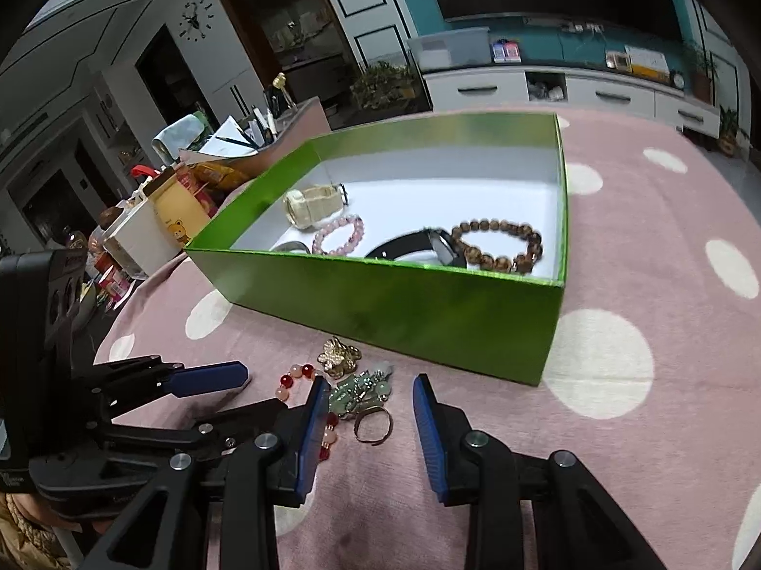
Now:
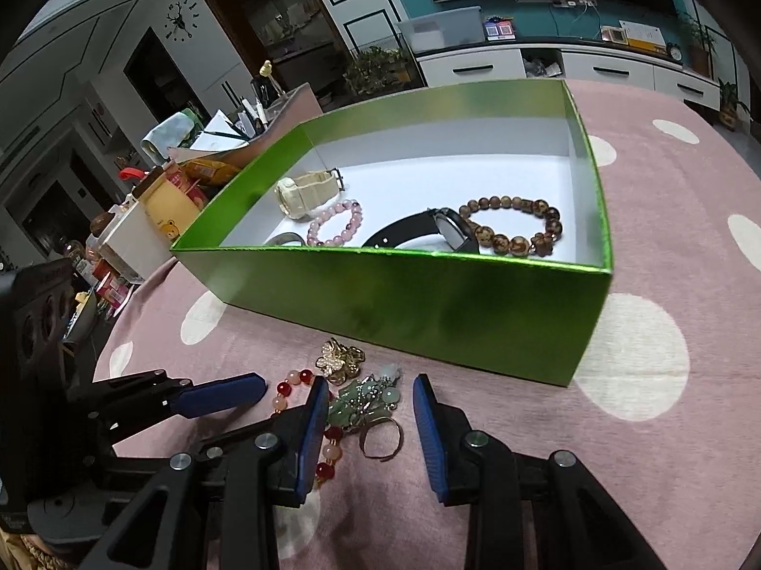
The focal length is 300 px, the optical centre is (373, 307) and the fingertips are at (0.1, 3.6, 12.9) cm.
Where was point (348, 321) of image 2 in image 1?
[349, 323]
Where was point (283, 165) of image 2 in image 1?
[291, 177]
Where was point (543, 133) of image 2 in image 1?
[534, 161]
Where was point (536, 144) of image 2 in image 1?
[527, 172]
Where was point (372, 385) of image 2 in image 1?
[367, 378]
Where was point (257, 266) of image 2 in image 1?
[266, 270]
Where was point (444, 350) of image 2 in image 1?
[432, 352]
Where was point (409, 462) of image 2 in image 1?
[396, 446]
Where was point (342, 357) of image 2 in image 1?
[341, 354]
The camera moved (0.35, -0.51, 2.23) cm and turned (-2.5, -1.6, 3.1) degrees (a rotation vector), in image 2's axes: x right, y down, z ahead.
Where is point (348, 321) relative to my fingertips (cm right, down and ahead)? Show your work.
Same point in image 1: (349, 323)
Lens distortion: small
With the camera's turn undone = (349, 323) rotated by (2.5, 1.6, -3.1) degrees = (358, 311)
Parallax in x = 358 - 348 = 10 px
Pixels from centre = 358 - 373 = -15 px
Depth = (focal length * move right - pixels from centre * move ahead) / parallax = (300 * 0.35 - (-15) * 2.23) / 10 = (105 - (-33.45)) / 10 = 138.45 / 10 = 13.8 cm
Right of the camera = (x - centre x) * depth / focal length = (348 - 373) * 13.8 / 300 = -1.1 cm
Down from the camera = (y - centre y) * depth / focal length = (321 - 307) * 13.8 / 300 = 0.6 cm
Offset = (right, down, depth) - fingertips = (-1.1, 0.6, 13.8) - (0.1, 3.6, 12.9) = (-1.2, -3.0, 0.9) cm
Between the fingers? no
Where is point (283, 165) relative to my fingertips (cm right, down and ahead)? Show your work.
Same point in image 1: (291, 177)
Lens distortion: too large to triangulate
Depth ≈ 28.1 cm
Right of the camera ≈ -9.5 cm
Down from the camera ≈ -15.1 cm
Offset = (right, down, depth) - fingertips = (-9.5, -15.1, 28.1) - (0.1, 3.6, 12.9) = (-9.6, -18.7, 15.2) cm
Between the fingers? no
